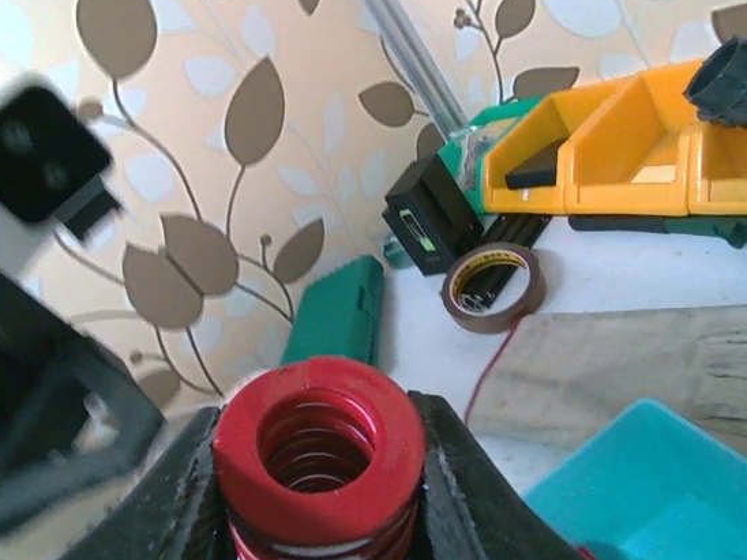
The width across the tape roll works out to 3.8 inches.
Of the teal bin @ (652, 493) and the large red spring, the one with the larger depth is the teal bin.
